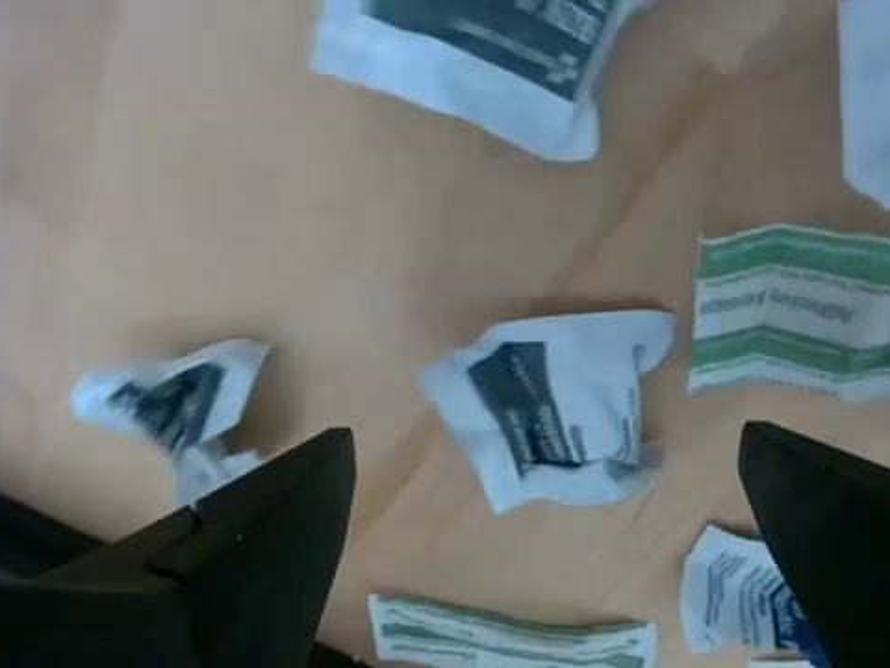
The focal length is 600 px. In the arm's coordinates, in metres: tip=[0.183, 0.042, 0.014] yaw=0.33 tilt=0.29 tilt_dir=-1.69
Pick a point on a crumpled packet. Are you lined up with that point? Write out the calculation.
Crumpled packet: at (553, 403)
Spot straight below the gripper: (550, 371)
Error right in the picture ≈ 0.001 m
Error up in the picture ≈ -0.009 m
Picture right, in the arm's axes = (cos(yaw), sin(yaw)) = (cos(0.33), sin(0.33)) = (0.946, 0.324)
Picture up, in the arm's axes = (-sin(yaw), cos(yaw)) = (-0.324, 0.946)
Move = error right × picture right + error up × picture up = 0.001 × (0.946, 0.324) + (-0.009) × (-0.324, 0.946) = (0.004, -0.008) m
Goal = tip + move = (0.183, 0.042) + (0.004, -0.008) = (0.187, 0.034) m
Length of the move = √(0.004² + (-0.008)²) = 0.009 m
Lined up (within 0.02 m)? 0.009 < 0.02, so yes
